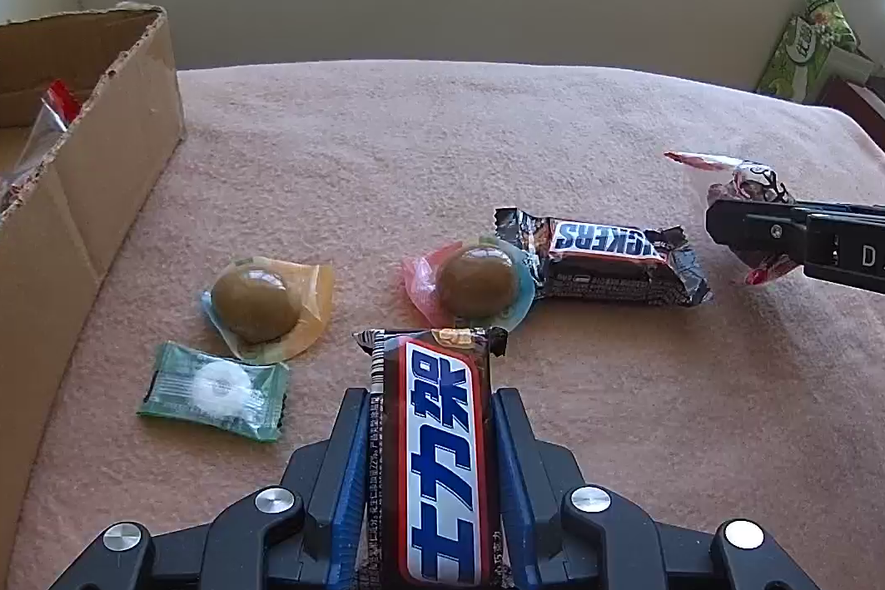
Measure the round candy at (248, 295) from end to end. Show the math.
Physical size ~ 2.7 cm
Endpoints: (230, 268), (278, 338)
Size in the image = sqrt((278 - 230)**2 + (338 - 268)**2) = 85 px
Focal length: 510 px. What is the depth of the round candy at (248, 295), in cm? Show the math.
Depth = focal length * physical size / size in the image = 510 * 2.7 / 85 = 16.2 cm
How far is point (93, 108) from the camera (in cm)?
12.9
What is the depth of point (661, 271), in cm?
17.6
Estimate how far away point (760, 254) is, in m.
0.17
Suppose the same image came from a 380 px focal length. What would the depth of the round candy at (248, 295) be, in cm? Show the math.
Depth = focal length * physical size / size in the image = 380 * 2.7 / 85 = 12.1 cm
